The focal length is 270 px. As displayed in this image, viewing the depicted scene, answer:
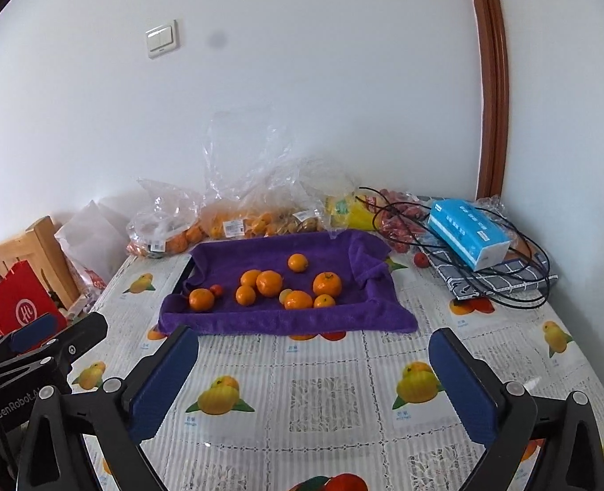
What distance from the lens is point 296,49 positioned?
50.1 cm

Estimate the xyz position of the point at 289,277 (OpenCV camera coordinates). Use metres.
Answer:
(-0.022, 0.056, 0.478)

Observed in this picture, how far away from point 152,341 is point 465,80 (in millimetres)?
878

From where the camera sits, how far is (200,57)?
0.503m

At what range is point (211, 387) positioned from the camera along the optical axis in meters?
0.308

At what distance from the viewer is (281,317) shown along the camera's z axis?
366 mm

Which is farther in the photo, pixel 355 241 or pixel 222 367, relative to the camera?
pixel 355 241

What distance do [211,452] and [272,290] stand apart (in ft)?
0.848

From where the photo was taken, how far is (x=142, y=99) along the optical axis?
21.54 inches

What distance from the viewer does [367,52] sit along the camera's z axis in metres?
0.497

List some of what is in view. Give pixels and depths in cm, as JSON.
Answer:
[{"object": "blue tissue pack", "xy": [468, 231], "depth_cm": 40.7}, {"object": "purple towel", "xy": [265, 319], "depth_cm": 36.7}]

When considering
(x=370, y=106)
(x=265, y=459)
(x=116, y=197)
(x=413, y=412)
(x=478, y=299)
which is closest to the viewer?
(x=265, y=459)

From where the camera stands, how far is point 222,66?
1.706ft

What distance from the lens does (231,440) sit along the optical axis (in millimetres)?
241

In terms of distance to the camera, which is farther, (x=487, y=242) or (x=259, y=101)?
(x=259, y=101)

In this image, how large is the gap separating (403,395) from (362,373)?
59 millimetres

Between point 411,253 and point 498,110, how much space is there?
453 mm

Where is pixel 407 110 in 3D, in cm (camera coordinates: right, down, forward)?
(25.1, -32.8, 56.4)
